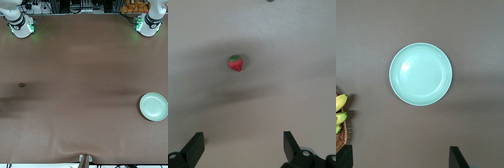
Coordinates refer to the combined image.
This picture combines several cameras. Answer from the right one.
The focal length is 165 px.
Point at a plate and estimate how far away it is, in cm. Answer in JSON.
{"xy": [420, 73], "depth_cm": 53.8}
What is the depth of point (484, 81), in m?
0.541
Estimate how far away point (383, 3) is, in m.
0.514
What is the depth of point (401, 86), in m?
0.542
